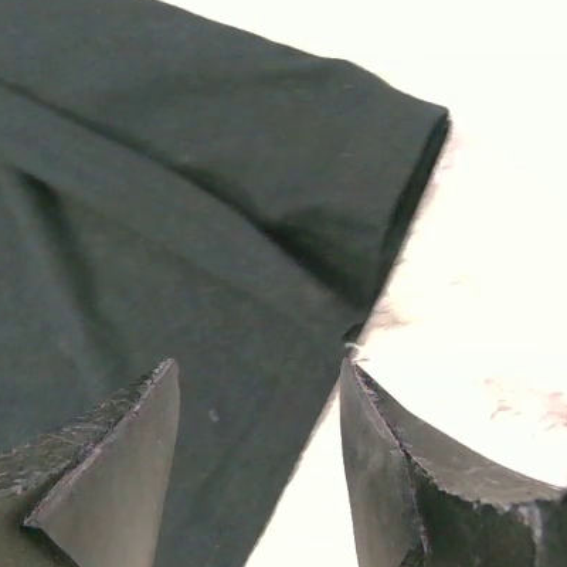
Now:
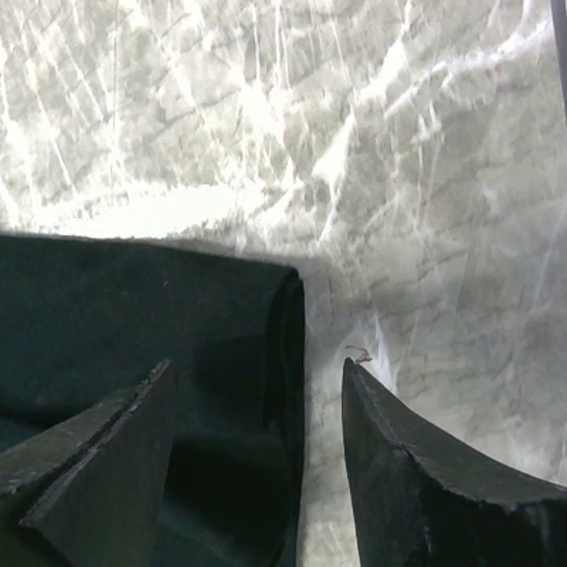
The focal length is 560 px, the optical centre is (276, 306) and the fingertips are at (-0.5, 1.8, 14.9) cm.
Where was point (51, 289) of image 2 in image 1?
[242, 66]
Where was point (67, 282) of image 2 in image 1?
[259, 64]
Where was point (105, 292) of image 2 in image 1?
[286, 83]
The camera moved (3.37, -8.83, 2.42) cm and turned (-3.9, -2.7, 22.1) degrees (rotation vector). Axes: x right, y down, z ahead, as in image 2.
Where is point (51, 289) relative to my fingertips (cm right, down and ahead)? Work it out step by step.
Match in image 1: (242, 66)
Lens distortion: small
Without the rotation = (242, 66) rotated by (3.9, 2.7, -22.1) degrees = (170, 48)
Parallax in y = 48 - 289 = -241 px
Pixels from centre = 48 - 306 = -258 px
Depth = (focal length * move down - pixels from centre * move ahead) / parallax = (560 * (-8.83) - (-258) * 2.42) / (-241) = (-4944.8 - (-624.36)) / (-241) = -4320.44 / (-241) = 17.9 cm
Right of the camera = (x - centre x) * depth / focal length = (51 - 276) * 17.9 / 560 = -7.2 cm
Down from the camera = (y - centre y) * depth / focal length = (289 - 306) * 17.9 / 560 = -0.5 cm
From the fingertips = (right, down, depth) - fingertips = (-7.2, -0.5, 17.9) - (-0.5, 1.8, 14.9) = (-6.7, -2.3, 3.0) cm
Between the fingers? no
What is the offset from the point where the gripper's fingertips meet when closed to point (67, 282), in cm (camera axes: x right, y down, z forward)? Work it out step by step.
Match in image 1: (259, 64)
Lens distortion: small
Without the rotation = (259, 64) rotated by (3.9, 2.7, -22.1) degrees = (185, 39)
Parallax in y = 39 - 282 = -243 px
Pixels from centre = 39 - 306 = -267 px
Depth = (focal length * move down - pixels from centre * move ahead) / parallax = (560 * (-8.83) - (-267) * 2.42) / (-243) = (-4944.8 - (-646.14)) / (-243) = -4298.66 / (-243) = 17.7 cm
Right of the camera = (x - centre x) * depth / focal length = (67 - 276) * 17.7 / 560 = -6.6 cm
Down from the camera = (y - centre y) * depth / focal length = (282 - 306) * 17.7 / 560 = -0.8 cm
From the fingertips = (right, down, depth) - fingertips = (-6.6, -0.8, 17.7) - (-0.5, 1.8, 14.9) = (-6.1, -2.6, 2.8) cm
Between the fingers? no
